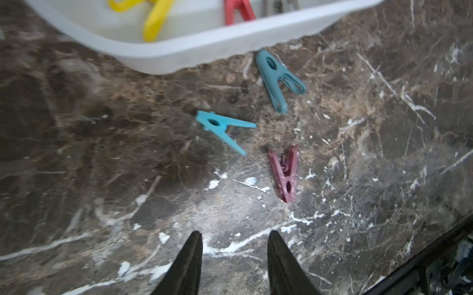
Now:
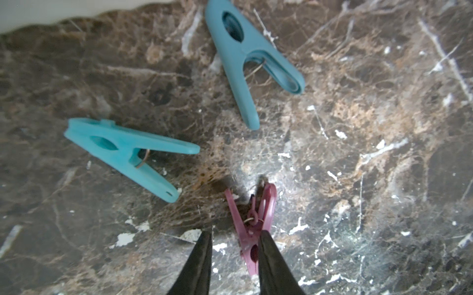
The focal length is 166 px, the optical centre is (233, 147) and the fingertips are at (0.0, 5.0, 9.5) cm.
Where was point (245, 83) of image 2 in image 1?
[279, 89]
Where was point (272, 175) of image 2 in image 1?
[291, 141]
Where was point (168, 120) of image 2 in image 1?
[236, 112]
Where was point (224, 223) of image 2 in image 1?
[268, 173]
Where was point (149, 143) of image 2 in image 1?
[234, 121]
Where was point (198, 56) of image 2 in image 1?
[250, 78]
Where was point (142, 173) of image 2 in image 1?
[230, 138]
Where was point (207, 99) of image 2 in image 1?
[256, 100]
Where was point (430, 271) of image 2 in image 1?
[396, 207]
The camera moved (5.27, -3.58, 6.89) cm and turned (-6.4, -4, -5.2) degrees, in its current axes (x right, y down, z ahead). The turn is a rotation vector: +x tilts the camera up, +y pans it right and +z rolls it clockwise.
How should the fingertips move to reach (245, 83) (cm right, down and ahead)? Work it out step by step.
Same point in image 1: (279, 89)
Lens distortion: small
Without the rotation = (279, 89) rotated by (6.4, 4, 5.2) degrees = (301, 71)
Shift in x = 301 - 245 = 56 px
Pixels from centre = 301 - 233 = 68 px
Depth = (focal length · move right - pixels from centre · move ahead) / shift = (166 · 5.27 - 68 · 6.89) / 56 = (874.82 - 468.52) / 56 = 406.3 / 56 = 7.3 cm
Right of the camera ≈ 0.5 cm
Down from the camera ≈ -2.6 cm
Offset = (right, down, depth) - fingertips = (0.5, -2.6, 7.3) - (0.0, 5.0, 9.5) = (0.5, -7.6, -2.2) cm
Between the fingers? no
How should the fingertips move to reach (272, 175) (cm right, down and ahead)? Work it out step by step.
Same point in image 1: (291, 141)
Lens distortion: small
Without the rotation = (291, 141) rotated by (6.4, 4, 5.2) degrees = (306, 128)
Shift in y = 128 - 175 = -47 px
Pixels from centre = 128 - 147 = -19 px
Depth = (focal length · move down - pixels from centre · move ahead) / shift = (166 · (-3.58) - (-19) · 6.89) / (-47) = (-594.28 - (-130.91)) / (-47) = -463.37 / (-47) = 9.9 cm
Right of the camera ≈ 2.3 cm
Down from the camera ≈ 1.5 cm
Offset = (right, down, depth) - fingertips = (2.3, 1.5, 9.9) - (0.0, 5.0, 9.5) = (2.3, -3.5, 0.4) cm
Between the fingers? no
